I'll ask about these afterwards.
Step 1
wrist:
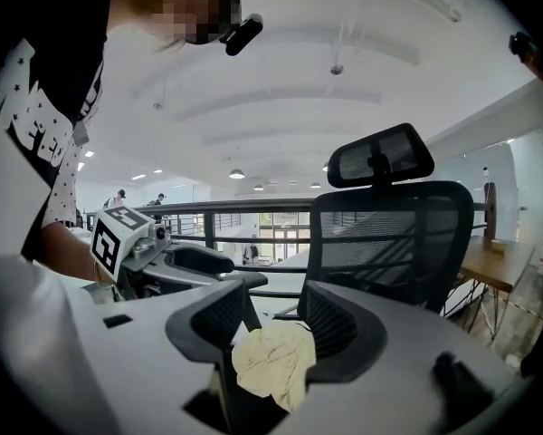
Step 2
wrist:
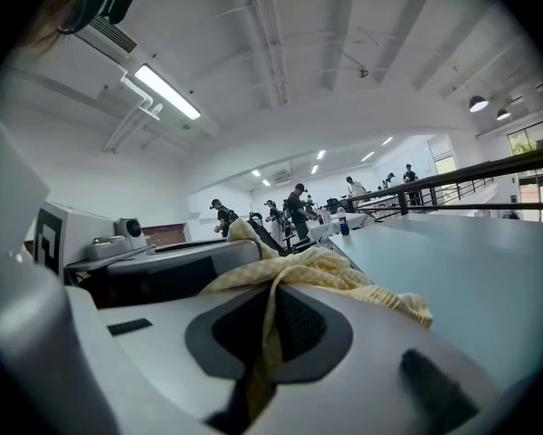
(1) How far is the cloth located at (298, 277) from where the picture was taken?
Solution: 0.11m
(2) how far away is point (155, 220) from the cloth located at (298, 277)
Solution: 3.06m
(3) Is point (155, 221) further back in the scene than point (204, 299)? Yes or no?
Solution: Yes
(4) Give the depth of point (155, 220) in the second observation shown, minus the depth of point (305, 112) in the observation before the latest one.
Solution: -0.85m
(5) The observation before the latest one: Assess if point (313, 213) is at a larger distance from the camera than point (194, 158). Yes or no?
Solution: No
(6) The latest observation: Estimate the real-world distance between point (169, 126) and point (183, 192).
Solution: 1.57m
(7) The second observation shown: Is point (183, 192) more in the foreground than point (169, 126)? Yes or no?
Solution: No
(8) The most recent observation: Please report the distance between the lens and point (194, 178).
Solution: 3.01m
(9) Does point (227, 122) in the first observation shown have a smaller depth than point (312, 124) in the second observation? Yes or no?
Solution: No
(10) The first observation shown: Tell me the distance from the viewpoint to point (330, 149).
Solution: 4.60m
